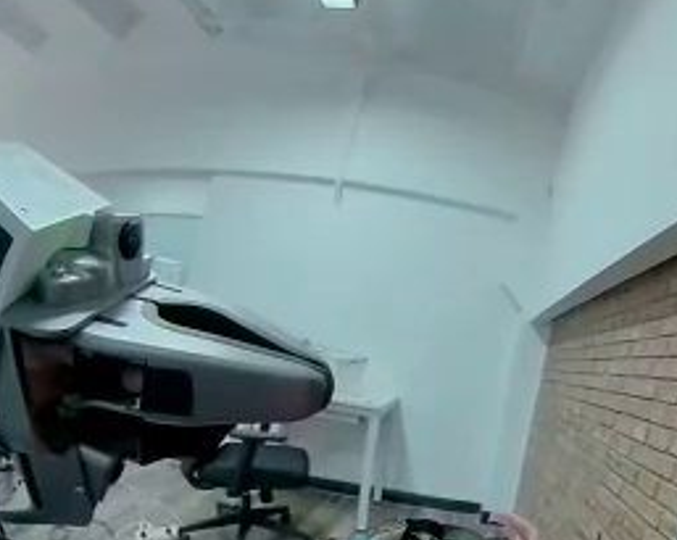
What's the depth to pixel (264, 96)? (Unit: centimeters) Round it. 382 centimeters.
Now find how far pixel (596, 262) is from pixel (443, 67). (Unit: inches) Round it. 107 inches.
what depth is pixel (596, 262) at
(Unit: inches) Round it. 50 inches.
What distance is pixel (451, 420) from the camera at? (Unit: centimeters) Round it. 272 centimeters.
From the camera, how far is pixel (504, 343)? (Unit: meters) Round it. 2.74 meters.
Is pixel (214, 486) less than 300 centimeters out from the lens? Yes.
